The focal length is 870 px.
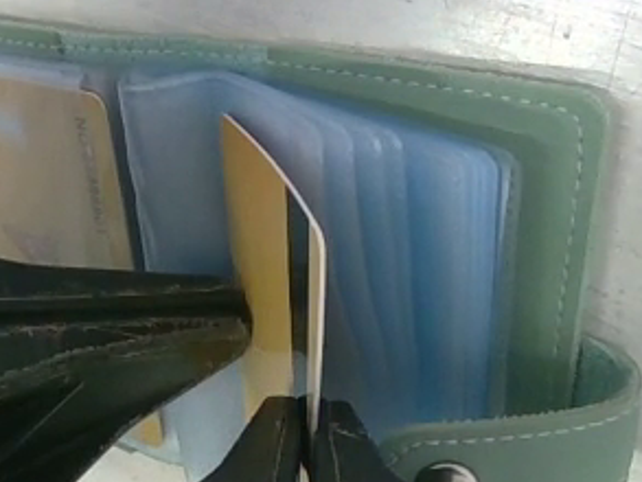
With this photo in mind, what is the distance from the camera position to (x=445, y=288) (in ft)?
0.478

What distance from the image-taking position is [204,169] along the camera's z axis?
0.164m

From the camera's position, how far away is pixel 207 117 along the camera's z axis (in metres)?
0.158

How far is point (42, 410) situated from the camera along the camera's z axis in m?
0.142

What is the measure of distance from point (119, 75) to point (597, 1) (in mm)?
87

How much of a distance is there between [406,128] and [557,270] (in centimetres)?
3.3

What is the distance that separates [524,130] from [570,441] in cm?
4.8

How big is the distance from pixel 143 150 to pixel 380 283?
5.3 centimetres

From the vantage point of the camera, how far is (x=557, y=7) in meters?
0.123

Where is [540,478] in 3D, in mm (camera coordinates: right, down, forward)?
(34, 37, 131)

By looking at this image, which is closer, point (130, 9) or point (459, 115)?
point (459, 115)

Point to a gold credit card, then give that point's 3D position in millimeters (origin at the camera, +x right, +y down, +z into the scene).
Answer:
[270,235], at (-9, -1, 153)

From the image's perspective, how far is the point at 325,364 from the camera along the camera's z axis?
0.164 m

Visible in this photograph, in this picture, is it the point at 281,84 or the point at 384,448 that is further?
the point at 281,84

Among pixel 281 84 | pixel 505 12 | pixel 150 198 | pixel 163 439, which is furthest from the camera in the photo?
pixel 163 439

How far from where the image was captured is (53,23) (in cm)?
17.1

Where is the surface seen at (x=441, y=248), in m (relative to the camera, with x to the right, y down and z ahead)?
(0.020, 0.001, 0.143)

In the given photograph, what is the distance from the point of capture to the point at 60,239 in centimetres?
18.7
